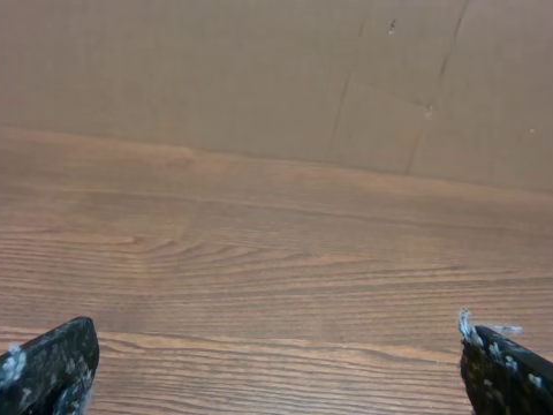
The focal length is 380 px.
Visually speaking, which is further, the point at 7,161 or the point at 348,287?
the point at 7,161

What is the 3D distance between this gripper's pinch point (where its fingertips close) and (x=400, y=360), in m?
0.248

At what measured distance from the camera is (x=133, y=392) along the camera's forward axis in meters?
0.249

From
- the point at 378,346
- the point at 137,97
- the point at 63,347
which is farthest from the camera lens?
the point at 137,97

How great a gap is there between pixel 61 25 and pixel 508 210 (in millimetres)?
717

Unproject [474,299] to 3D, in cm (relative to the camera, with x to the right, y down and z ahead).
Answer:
(20.6, 9.6, 38.4)

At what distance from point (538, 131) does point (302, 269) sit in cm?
52.7

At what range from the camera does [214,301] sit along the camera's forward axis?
330mm

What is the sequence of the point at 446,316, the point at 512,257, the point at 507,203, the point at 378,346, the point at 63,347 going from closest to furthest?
the point at 63,347 < the point at 378,346 < the point at 446,316 < the point at 512,257 < the point at 507,203

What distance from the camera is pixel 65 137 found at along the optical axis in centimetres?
56.7

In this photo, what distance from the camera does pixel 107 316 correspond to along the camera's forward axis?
29.9cm

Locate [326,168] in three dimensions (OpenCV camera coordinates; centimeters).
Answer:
(8.3, -6.4, 61.6)

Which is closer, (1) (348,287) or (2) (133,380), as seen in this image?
(2) (133,380)

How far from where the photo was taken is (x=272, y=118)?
1.948 feet

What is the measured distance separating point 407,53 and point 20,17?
546 millimetres

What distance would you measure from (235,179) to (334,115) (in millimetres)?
195

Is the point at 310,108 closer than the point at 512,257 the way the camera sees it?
No

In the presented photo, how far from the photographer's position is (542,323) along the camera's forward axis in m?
0.366

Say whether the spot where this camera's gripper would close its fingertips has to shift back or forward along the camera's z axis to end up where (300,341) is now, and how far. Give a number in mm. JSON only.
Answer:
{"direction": "forward", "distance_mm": 209}

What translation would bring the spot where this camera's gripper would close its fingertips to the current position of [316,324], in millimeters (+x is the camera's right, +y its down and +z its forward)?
(33, 67, 228)

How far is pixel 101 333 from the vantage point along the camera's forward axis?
0.933 ft

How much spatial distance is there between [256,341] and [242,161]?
343 mm

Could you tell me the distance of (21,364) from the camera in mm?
69

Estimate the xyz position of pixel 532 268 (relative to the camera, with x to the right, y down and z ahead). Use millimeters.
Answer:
(317, 75, 451)

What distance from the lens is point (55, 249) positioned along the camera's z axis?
14.01 inches

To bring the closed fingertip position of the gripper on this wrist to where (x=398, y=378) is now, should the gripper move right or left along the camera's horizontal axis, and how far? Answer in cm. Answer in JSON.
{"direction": "right", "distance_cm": 9.3}

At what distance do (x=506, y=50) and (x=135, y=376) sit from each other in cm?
64.8
